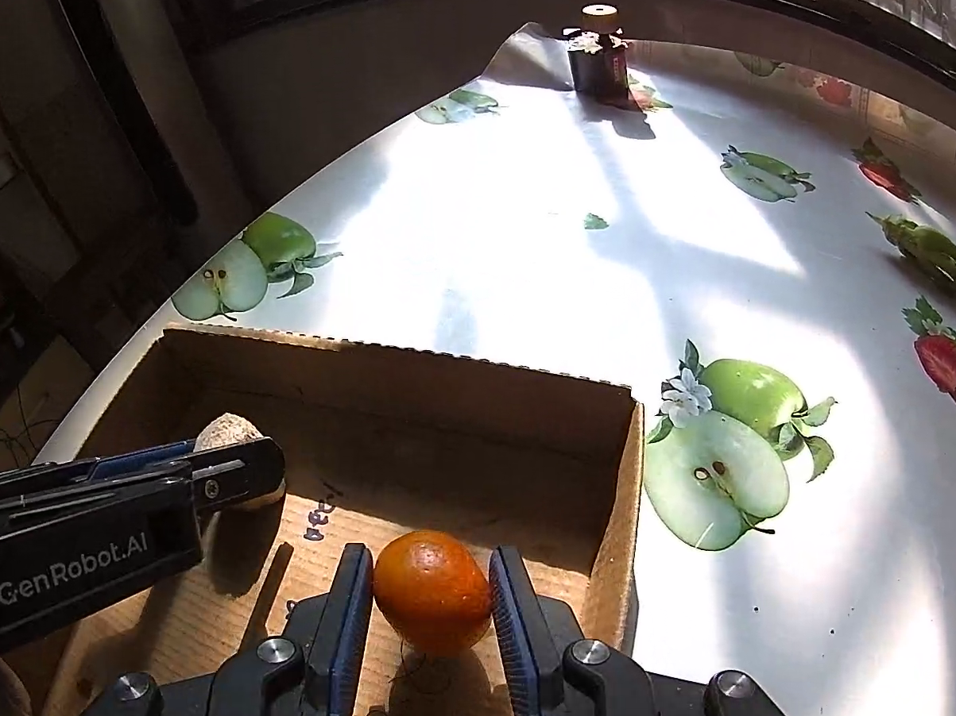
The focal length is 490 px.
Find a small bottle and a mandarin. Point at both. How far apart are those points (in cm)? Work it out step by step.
Small bottle: pixel (594, 46), depth ~ 32.5 cm
Mandarin: pixel (431, 590), depth ~ 10.4 cm
Gap across the image ~ 42.0 cm
Depth gap = 32.5 - 10.4 = 22.1 cm
Total distance = sqrt(gap across the image**2 + depth gap**2) = sqrt(42.0**2 + 22.1**2) = 47.5 cm
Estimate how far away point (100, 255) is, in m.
1.25
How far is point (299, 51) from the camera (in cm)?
111.7
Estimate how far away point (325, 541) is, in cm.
16.2
